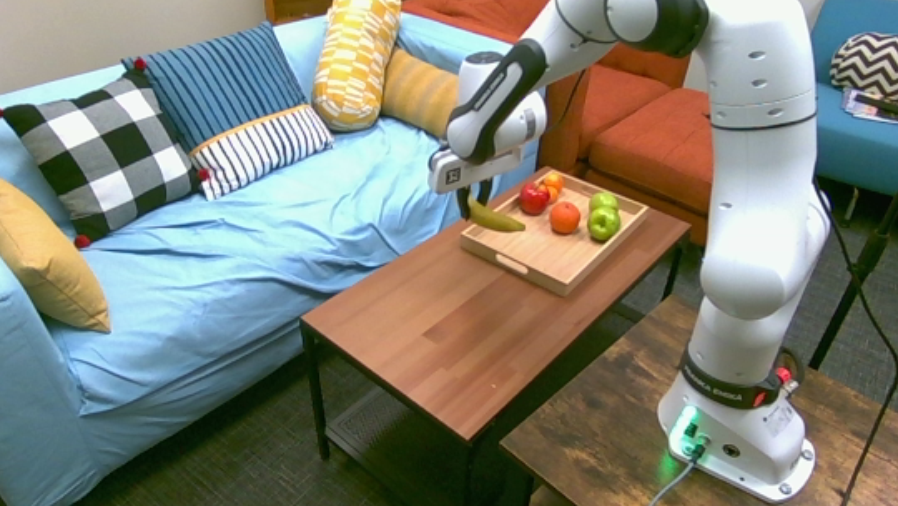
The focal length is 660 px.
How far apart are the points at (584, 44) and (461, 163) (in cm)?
38.4
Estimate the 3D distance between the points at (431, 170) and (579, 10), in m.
0.442
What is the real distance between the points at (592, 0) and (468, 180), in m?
0.479
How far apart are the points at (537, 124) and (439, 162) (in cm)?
20.0
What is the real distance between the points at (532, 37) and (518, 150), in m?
0.374
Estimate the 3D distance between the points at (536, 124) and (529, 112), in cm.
2.6
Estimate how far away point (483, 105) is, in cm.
100.8
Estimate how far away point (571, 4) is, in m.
0.867
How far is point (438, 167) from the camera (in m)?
1.206
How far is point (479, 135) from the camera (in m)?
1.035
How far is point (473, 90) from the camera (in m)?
1.125
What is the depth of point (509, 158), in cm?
128.6
